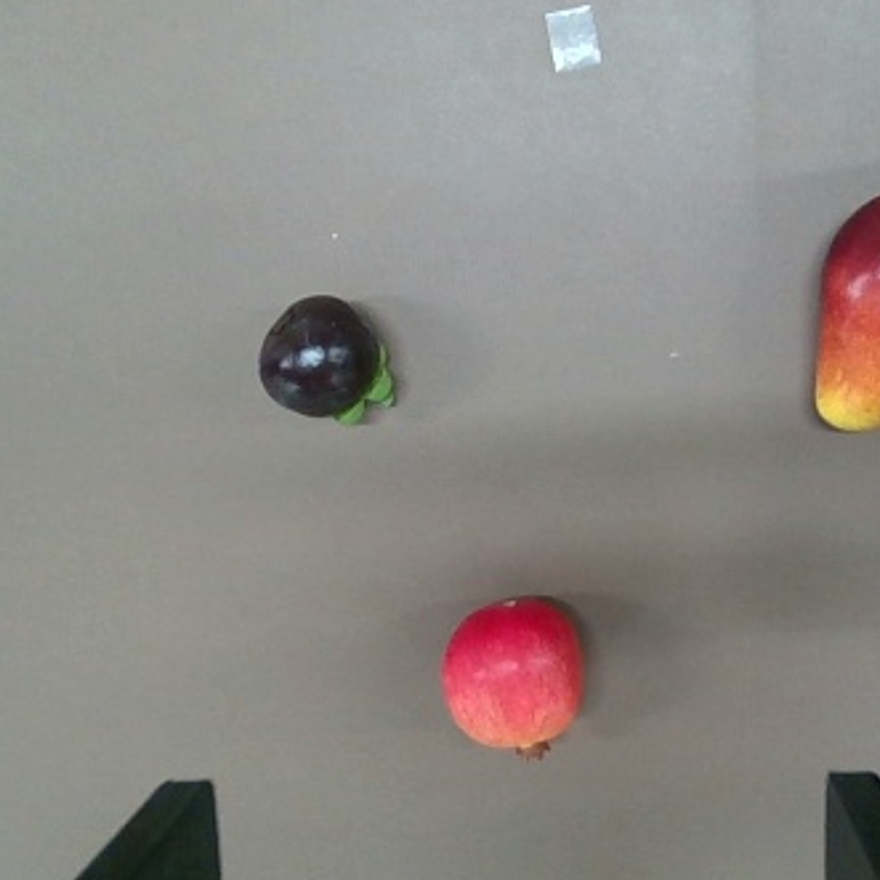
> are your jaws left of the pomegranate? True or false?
false
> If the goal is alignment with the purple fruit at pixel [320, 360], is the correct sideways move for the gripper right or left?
left
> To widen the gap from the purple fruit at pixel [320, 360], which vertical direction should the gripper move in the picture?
down
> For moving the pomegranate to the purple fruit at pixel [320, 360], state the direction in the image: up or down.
up
